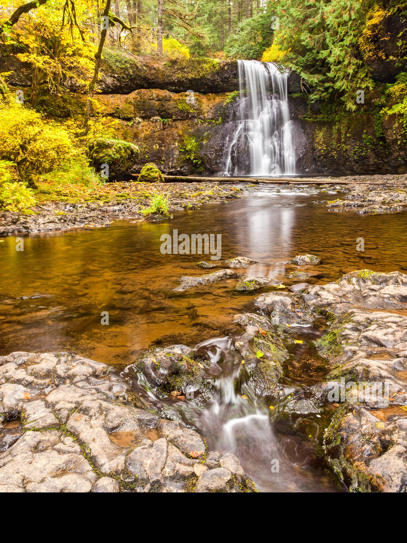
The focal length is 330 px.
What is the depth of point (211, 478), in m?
1.731
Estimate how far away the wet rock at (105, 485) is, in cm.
165.4
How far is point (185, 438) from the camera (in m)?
2.090
